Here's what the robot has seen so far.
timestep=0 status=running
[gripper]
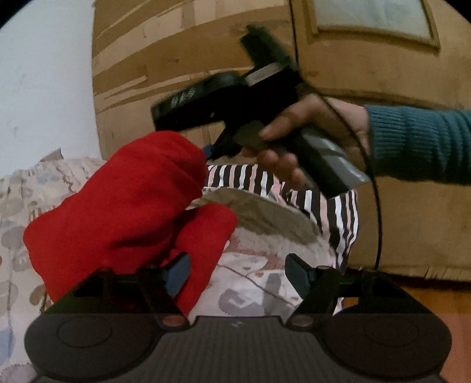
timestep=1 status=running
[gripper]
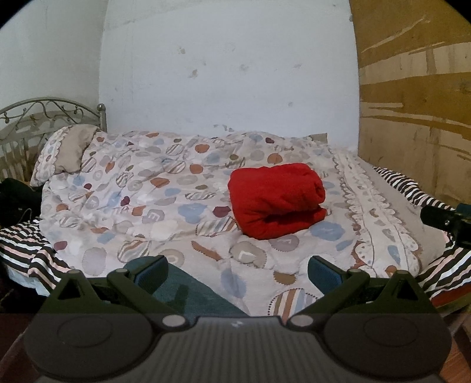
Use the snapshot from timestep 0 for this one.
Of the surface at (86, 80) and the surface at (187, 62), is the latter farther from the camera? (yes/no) no
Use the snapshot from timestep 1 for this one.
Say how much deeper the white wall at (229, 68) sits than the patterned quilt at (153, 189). 839 millimetres
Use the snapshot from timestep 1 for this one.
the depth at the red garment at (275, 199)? 376 millimetres
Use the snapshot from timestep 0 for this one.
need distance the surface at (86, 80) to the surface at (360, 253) 1815 millimetres
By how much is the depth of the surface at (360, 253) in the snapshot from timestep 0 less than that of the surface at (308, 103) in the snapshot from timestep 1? 790 millimetres
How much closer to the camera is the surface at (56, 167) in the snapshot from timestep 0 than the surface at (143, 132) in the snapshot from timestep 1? 491 millimetres
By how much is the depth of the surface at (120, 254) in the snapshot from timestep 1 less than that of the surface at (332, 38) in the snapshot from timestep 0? 119 millimetres
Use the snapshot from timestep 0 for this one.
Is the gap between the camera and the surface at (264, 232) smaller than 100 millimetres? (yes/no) no
